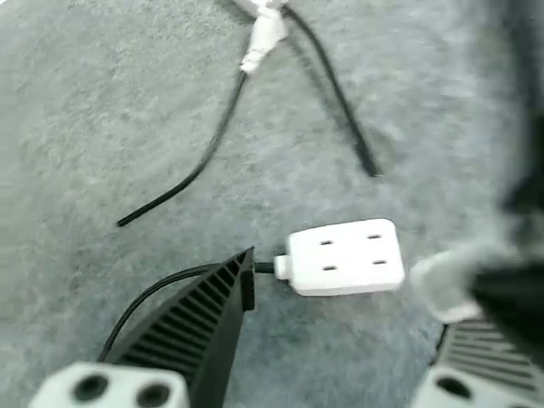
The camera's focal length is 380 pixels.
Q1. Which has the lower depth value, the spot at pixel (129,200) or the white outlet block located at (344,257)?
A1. The white outlet block located at (344,257)

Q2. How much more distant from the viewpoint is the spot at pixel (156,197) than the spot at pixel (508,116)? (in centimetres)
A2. 4.2 cm

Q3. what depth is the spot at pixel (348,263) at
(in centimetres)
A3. 17.2 cm

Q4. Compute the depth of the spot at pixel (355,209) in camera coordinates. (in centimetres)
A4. 19.7 cm

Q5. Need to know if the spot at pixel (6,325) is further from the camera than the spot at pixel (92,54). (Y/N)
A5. N

